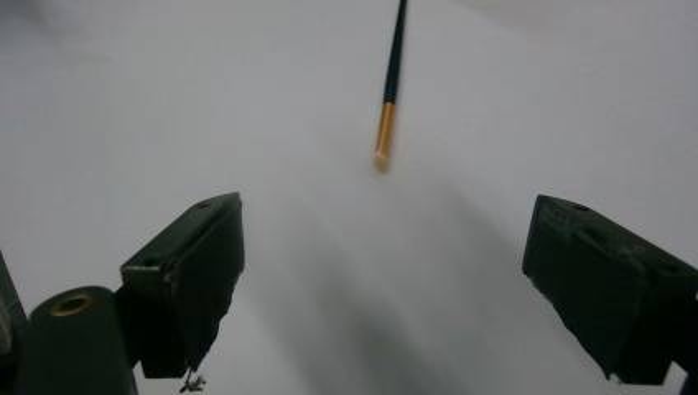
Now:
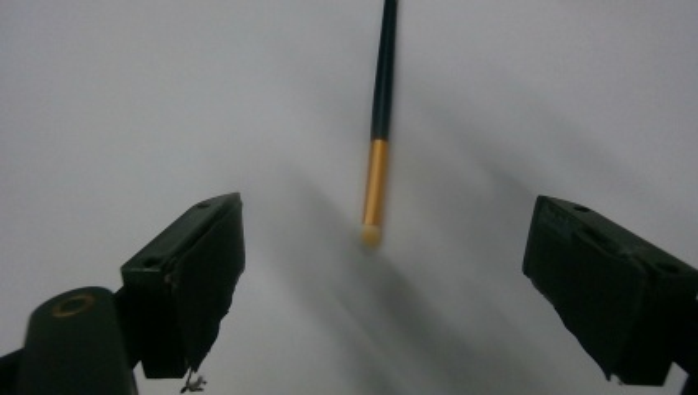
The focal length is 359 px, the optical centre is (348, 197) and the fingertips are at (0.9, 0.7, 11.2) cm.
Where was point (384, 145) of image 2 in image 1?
[392, 107]
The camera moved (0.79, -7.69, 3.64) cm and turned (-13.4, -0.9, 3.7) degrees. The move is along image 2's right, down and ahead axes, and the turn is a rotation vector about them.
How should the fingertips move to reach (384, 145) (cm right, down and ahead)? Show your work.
Same point in image 1: (392, 107)
Lens distortion: small
Corrected for the turn = (392, 107) rotated by (13.4, 0.9, -3.7) degrees = (393, 7)
Shift in y = 7 - 145 = -138 px
Pixels from centre = 7 - 197 = -190 px
Depth = (focal length * move down - pixels from centre * move ahead) / shift = (359 * (-7.69) - (-190) * 3.64) / (-138) = (-2760.71 - (-691.6)) / (-138) = -2069.11 / (-138) = 15.0 cm
Right of the camera = (x - centre x) * depth / focal length = (384 - 348) * 15.0 / 359 = 1.5 cm
Down from the camera = (y - centre y) * depth / focal length = (145 - 197) * 15.0 / 359 = -2.2 cm
Offset = (right, down, depth) - fingertips = (1.5, -2.2, 15.0) - (0.9, 0.7, 11.2) = (0.6, -2.9, 3.8) cm
Would closing now pinch that exact spot? no
